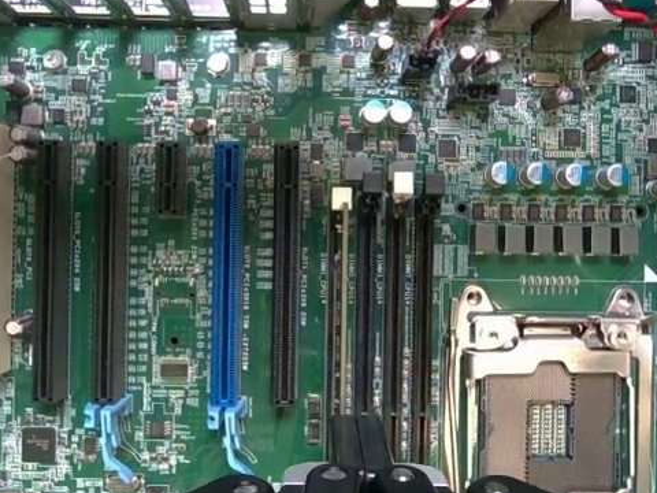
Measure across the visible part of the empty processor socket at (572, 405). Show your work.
True span: about 7.7 cm
Endpoints: (445, 404), (652, 406)
Span in the image = sqrt((652 - 445)^2 + (406 - 404)^2) = 207 px
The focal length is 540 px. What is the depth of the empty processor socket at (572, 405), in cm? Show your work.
Depth = focal length * true span / span in the image = 540 * 7.7 / 207 = 20.1 cm
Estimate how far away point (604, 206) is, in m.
0.198
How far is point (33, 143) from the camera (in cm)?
18.7
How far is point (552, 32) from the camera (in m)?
0.185
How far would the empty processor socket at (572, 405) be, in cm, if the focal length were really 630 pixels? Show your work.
Depth = focal length * true span / span in the image = 630 * 7.7 / 207 = 23.4 cm
